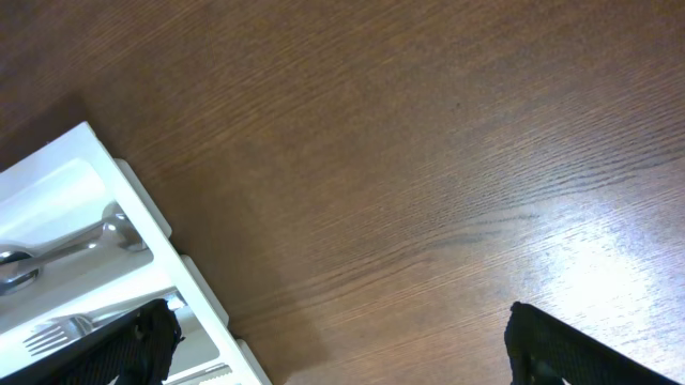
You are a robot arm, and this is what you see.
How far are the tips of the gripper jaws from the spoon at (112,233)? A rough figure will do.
roughly 34 cm
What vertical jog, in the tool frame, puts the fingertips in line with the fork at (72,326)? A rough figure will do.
down: 22 cm
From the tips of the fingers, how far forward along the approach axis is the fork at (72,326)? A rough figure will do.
roughly 21 cm
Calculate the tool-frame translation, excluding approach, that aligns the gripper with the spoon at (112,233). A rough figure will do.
left: 23 cm, down: 11 cm
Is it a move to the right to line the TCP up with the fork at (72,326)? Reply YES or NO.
NO
